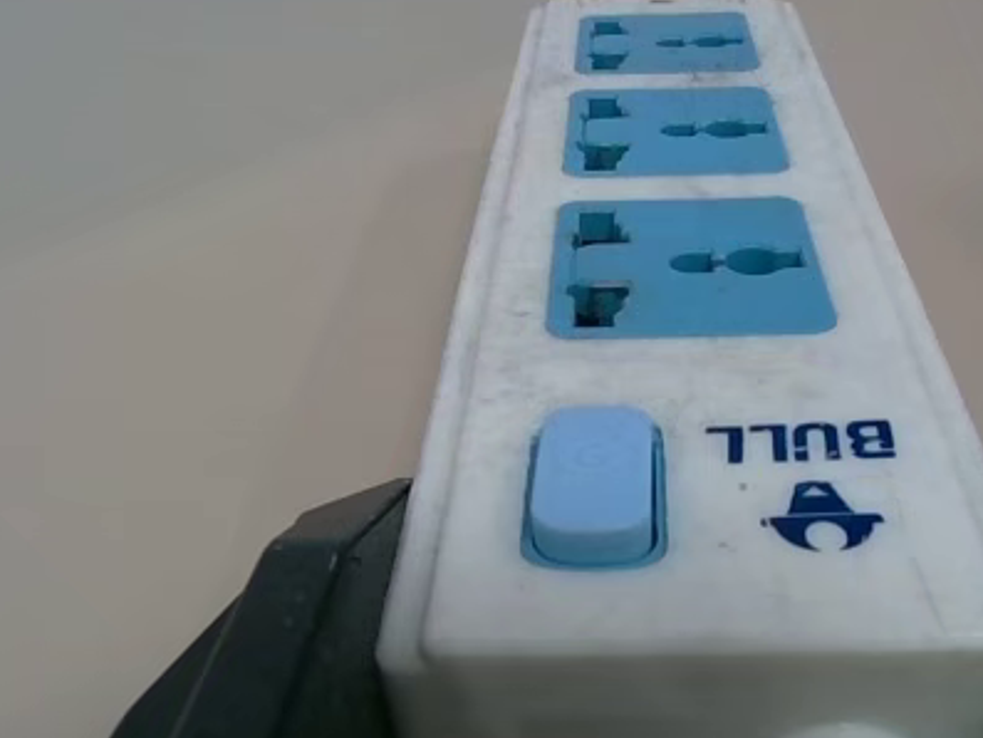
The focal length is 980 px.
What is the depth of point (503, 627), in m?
0.08
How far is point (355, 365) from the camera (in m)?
0.16
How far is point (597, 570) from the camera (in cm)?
8.0
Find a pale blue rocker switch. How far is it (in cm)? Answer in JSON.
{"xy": [597, 481], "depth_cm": 8.4}
